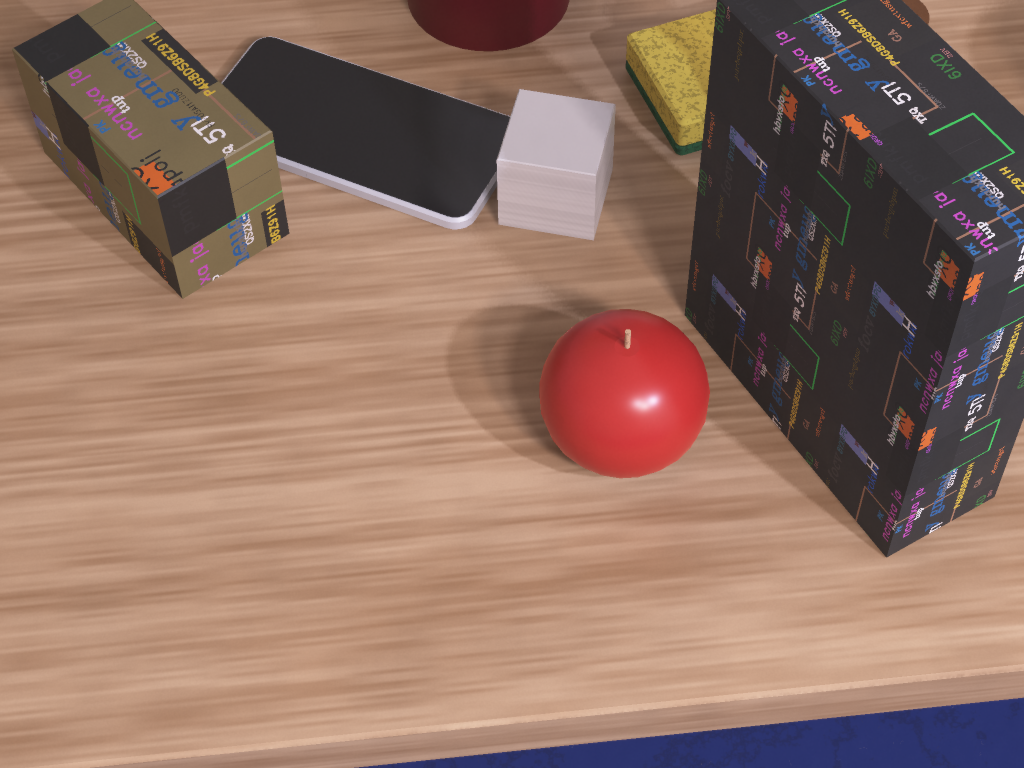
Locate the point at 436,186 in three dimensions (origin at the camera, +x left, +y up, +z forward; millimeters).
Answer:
(37, 97, 910)

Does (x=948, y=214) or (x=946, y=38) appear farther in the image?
(x=946, y=38)

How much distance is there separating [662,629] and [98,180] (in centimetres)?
34.5

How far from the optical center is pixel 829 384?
2.523 feet

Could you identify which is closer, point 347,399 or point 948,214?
point 948,214

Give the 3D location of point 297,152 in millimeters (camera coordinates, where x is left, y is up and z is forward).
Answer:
(107, 115, 924)

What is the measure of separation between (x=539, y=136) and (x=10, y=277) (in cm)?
26.2

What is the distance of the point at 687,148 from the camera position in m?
0.927

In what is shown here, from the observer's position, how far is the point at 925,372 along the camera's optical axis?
69.4 centimetres

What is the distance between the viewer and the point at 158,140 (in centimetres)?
84.2

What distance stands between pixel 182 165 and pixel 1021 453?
39.6cm

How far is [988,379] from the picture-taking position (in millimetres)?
712

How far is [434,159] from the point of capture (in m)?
0.920

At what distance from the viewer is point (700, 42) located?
0.944 metres

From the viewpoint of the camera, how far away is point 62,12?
0.997m

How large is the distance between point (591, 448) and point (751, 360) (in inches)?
3.73

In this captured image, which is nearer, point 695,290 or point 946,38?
point 695,290
